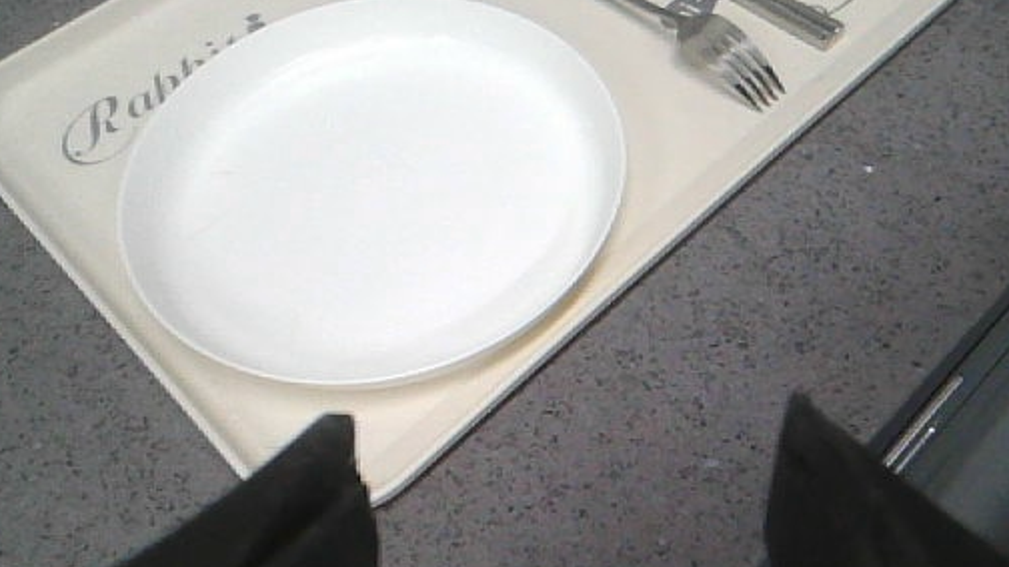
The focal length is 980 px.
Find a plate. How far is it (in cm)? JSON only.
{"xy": [381, 185], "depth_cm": 37.5}
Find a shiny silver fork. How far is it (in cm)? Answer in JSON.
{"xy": [713, 45], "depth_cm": 39.4}
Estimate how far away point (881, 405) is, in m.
0.319
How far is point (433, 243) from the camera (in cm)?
35.9
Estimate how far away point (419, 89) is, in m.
0.404
